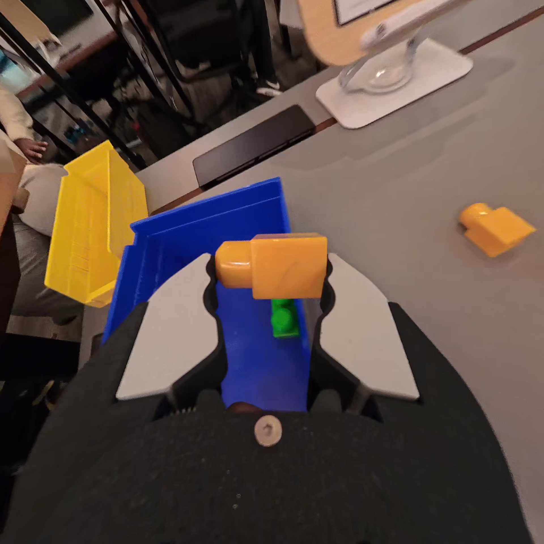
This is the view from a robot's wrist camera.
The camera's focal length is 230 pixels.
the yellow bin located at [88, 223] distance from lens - 42.0 centimetres
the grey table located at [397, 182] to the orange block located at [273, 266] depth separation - 22.0 centimetres
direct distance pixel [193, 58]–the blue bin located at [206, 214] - 155.0 centimetres
